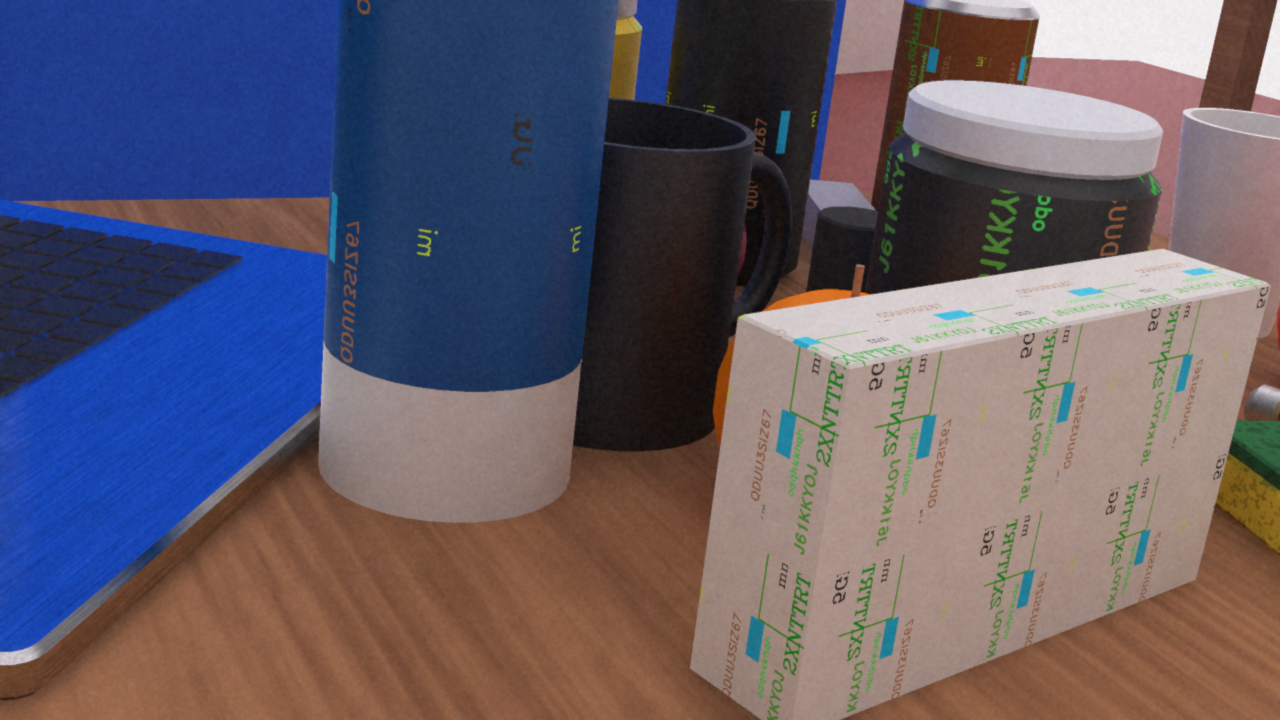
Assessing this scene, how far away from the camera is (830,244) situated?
0.644 m

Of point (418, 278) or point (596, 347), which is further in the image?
point (596, 347)

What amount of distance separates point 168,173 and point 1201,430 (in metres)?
0.722

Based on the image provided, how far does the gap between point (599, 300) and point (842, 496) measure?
166mm

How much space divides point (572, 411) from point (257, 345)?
126 mm

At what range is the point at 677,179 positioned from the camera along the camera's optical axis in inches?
18.97

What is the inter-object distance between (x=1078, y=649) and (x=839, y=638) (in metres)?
0.092

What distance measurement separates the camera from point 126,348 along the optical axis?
0.515m

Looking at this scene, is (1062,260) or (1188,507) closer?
(1188,507)

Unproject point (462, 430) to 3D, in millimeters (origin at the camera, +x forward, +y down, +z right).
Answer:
(439, 20, -49)

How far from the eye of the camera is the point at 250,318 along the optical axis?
554mm

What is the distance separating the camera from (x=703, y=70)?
0.666 m

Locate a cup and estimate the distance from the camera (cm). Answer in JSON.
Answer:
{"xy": [1230, 196], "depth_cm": 68.2}

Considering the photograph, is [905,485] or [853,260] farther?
[853,260]

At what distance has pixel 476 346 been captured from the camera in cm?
43.1

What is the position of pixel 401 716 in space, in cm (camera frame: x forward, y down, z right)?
(35.5, 8.0, -5.3)

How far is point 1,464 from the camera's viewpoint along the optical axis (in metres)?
0.425

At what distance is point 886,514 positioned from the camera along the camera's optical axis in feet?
1.170
